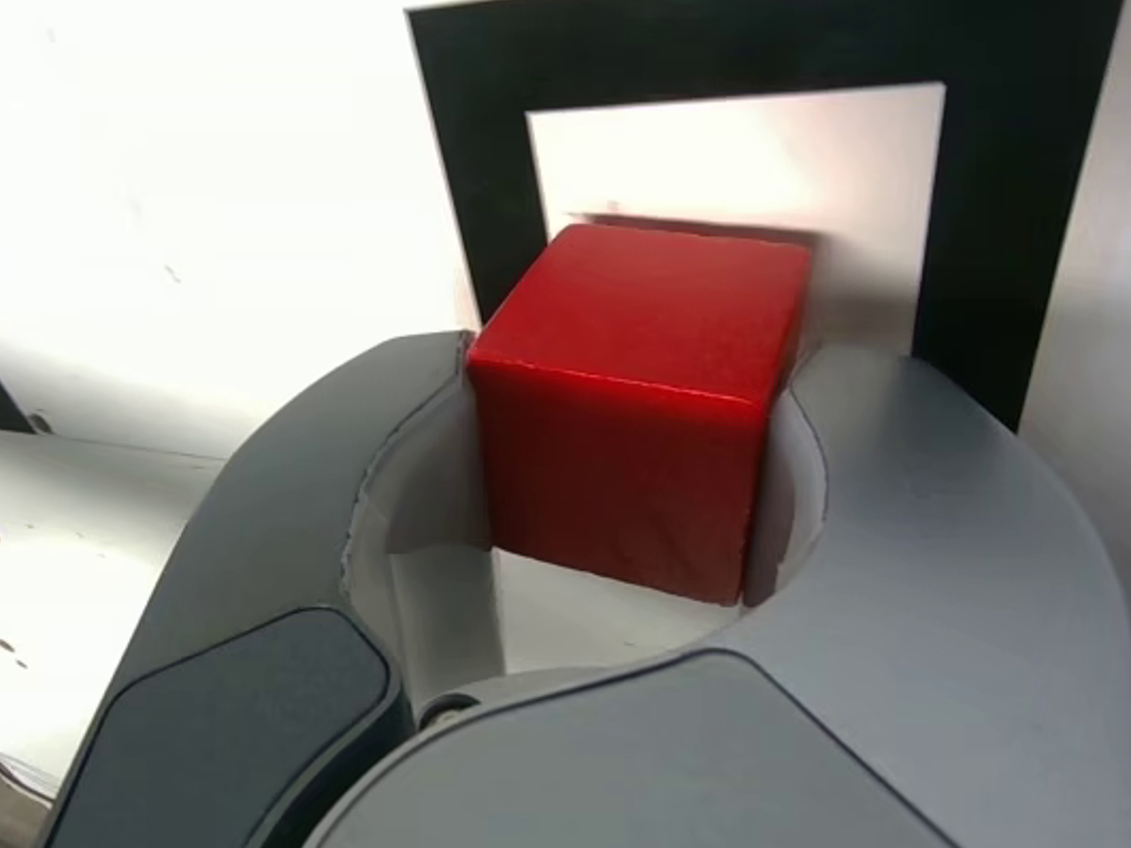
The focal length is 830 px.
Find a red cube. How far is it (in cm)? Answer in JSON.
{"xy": [637, 418], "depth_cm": 10.2}
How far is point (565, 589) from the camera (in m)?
0.212
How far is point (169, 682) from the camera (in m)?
0.071
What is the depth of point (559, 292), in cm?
11.8
